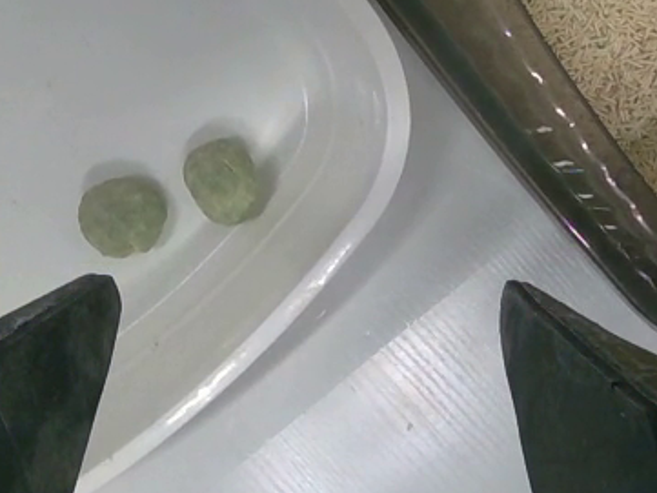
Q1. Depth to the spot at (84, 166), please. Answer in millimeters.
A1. Maybe 318 mm.

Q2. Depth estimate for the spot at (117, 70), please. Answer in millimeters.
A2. 310 mm or so.

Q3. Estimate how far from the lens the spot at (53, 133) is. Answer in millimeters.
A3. It's about 314 mm away.

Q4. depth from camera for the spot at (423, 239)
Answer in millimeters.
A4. 337 mm from the camera.

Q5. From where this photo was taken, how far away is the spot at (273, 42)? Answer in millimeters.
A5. Its depth is about 312 mm.

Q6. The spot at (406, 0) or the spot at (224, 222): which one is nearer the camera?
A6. The spot at (406, 0) sits closer.

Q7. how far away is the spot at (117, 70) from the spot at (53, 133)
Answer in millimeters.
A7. Just about 40 mm.

